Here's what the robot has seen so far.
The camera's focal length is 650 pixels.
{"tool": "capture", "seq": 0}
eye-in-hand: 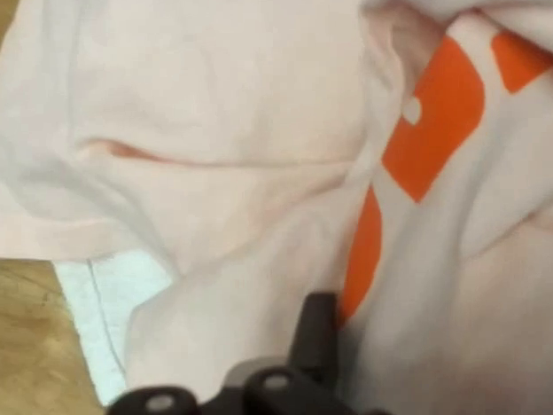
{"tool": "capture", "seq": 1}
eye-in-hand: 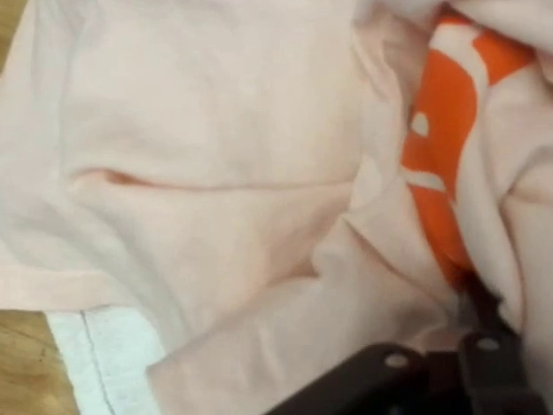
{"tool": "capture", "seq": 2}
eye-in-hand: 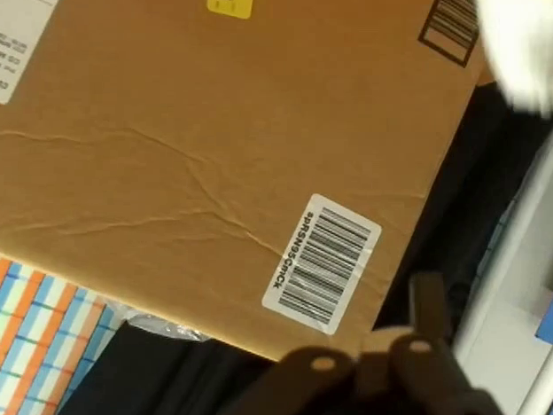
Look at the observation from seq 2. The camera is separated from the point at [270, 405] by 4.2 in.
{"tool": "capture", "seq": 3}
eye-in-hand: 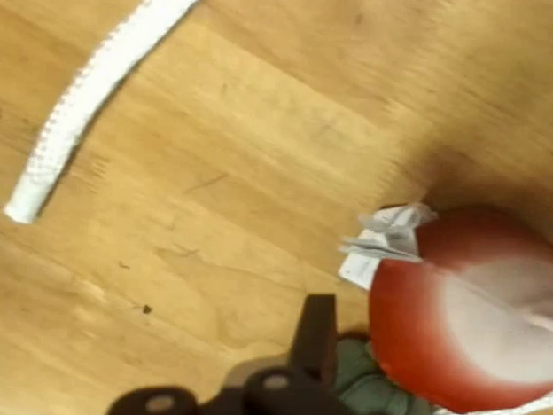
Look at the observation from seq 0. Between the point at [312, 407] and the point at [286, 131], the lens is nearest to the point at [312, 407].
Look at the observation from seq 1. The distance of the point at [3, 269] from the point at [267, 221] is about 4.3 in.
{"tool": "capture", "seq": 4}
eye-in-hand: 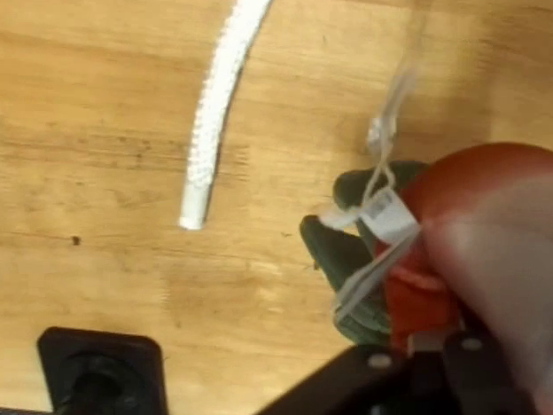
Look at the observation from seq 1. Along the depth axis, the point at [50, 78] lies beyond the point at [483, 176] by 2.8 in.
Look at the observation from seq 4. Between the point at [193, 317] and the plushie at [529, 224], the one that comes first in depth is the plushie at [529, 224].
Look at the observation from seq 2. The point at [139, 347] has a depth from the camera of 45.3 in.
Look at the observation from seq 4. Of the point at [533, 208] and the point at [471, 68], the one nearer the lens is the point at [533, 208].
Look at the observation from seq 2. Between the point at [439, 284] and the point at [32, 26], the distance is 12.5 in.
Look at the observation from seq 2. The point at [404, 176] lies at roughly 16.4 in from the camera.
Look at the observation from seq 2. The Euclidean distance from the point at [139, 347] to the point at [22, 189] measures 31.6 in.
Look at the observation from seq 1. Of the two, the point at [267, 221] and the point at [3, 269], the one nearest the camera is the point at [267, 221].
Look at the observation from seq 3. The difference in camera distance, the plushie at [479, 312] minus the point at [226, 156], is -3.0 in.
